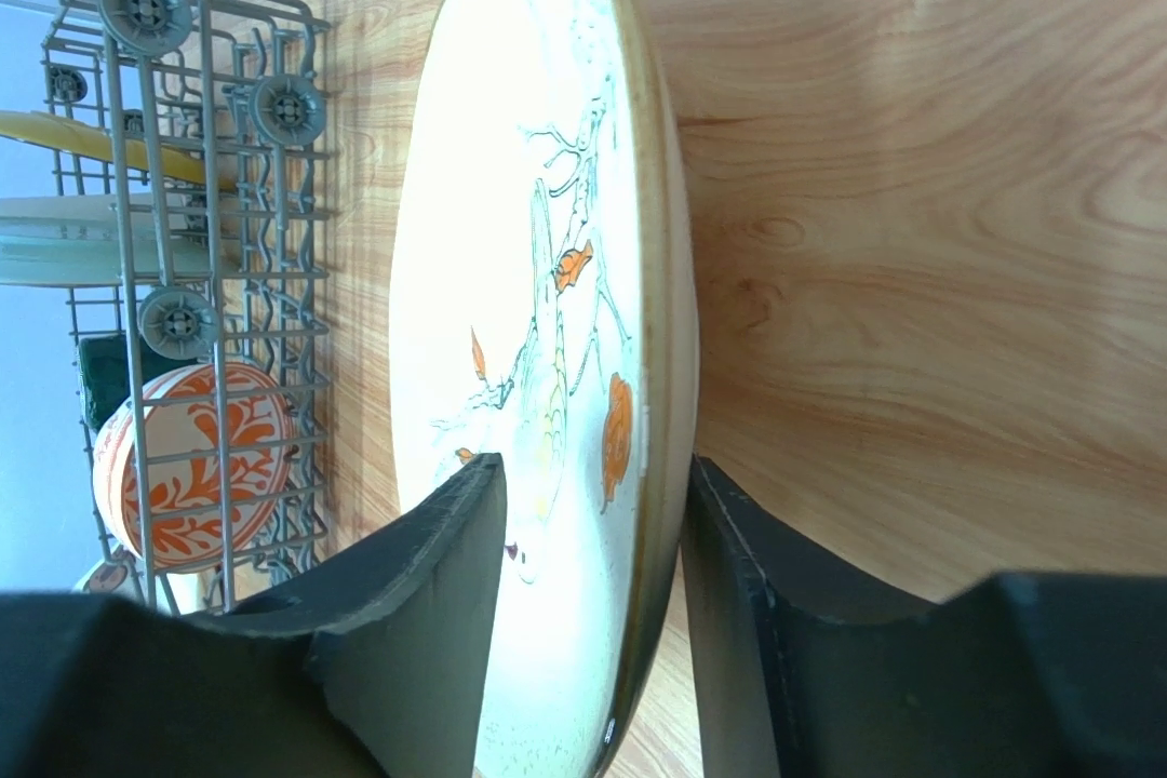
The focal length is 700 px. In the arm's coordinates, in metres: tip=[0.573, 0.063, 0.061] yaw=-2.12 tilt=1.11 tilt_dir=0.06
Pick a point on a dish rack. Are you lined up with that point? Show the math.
Dish rack: at (149, 79)
Spot straight below the gripper: (704, 448)
Gap right in the image ≈ -0.229 m
Gap up in the image ≈ 0.138 m
Image right, in the arm's axes = (cos(yaw), sin(yaw)) = (cos(-2.12), sin(-2.12)) = (-0.522, -0.853)
Image up, in the arm's axes = (-sin(yaw), cos(yaw)) = (0.853, -0.522)
Move = gap right × image right + gap up × image up = -0.229 × (-0.522, -0.853) + 0.138 × (0.853, -0.522) = (0.237, 0.123) m
New position = tip + move = (0.573, 0.063) + (0.237, 0.123) = (0.810, 0.186) m
Distance to move = √(0.237² + 0.123²) = 0.267 m
Lined up (within 0.02 m)? 0.267 ≥ 0.02, so no
